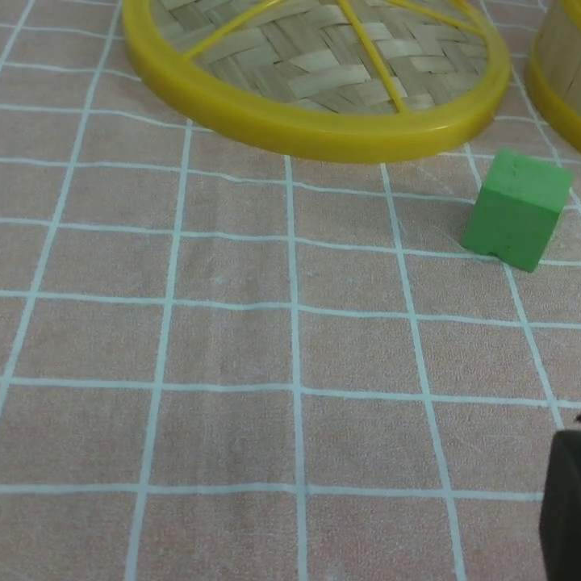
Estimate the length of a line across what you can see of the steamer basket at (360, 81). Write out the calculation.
Physical size ≈ 19.9 cm
Edge pixels: (144, 81), (507, 81)
Size in pixels = 507 − 144 = 363 px
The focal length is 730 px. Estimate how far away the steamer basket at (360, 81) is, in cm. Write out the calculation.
Distance from the camera = focal length × physical size / size in pixels = 730 × 19.9 / 363 = 40.0 cm
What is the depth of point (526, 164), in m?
0.321
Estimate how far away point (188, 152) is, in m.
0.344
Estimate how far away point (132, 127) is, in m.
0.350
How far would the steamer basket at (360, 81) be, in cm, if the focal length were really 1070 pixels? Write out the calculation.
Distance from the camera = focal length × physical size / size in pixels = 1070 × 19.9 / 363 = 58.7 cm
